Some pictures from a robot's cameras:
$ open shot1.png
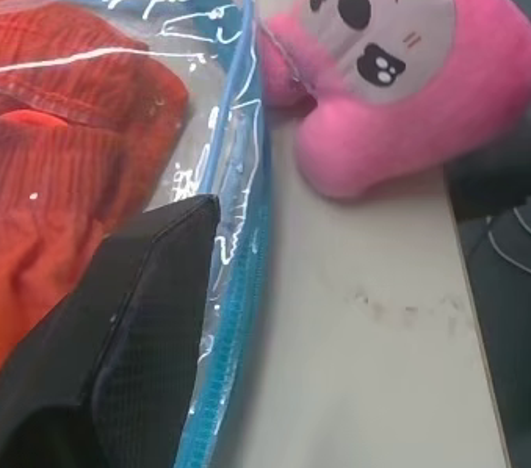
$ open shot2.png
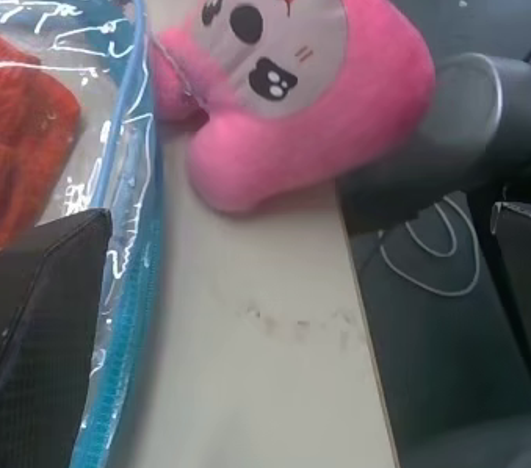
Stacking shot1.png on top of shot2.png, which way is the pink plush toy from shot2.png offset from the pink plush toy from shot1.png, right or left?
left
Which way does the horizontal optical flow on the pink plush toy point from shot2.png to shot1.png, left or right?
right
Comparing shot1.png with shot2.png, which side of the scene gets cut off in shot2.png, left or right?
left
